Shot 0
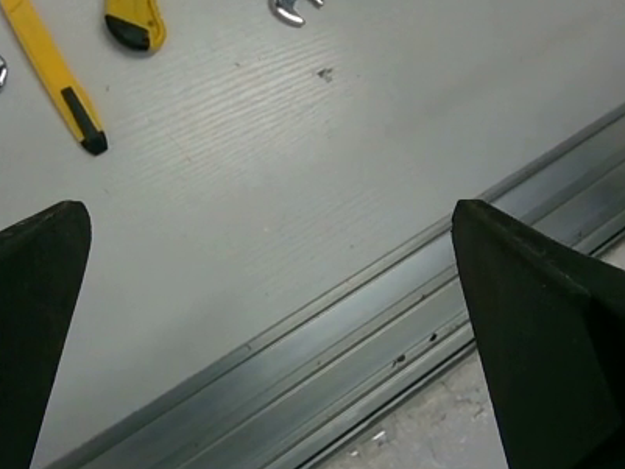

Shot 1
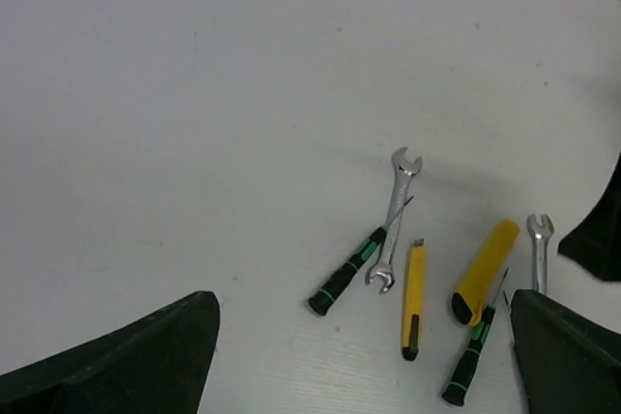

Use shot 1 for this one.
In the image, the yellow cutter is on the right.
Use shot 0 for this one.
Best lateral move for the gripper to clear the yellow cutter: right.
